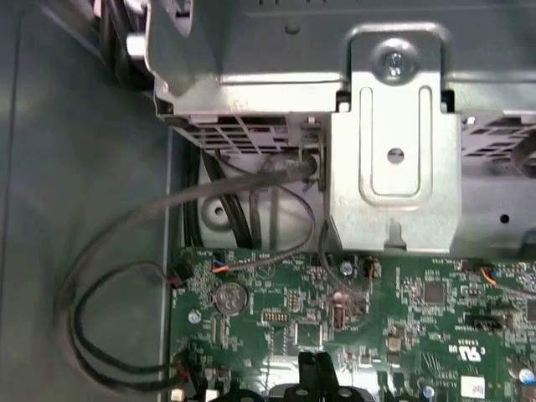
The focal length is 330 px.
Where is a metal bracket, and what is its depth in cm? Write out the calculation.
Location: (394, 194)
Edges: (394, 24), (394, 244)
Apparent span = 244 - 24 = 220 px
Real span ≈ 8.4 cm
Depth = focal length × real span / apparent span = 330 × 8.4 / 220 = 12.6 cm
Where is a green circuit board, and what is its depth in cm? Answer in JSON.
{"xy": [421, 322], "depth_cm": 19.7}
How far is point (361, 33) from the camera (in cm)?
12.9
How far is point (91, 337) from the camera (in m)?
0.14
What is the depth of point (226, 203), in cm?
22.4
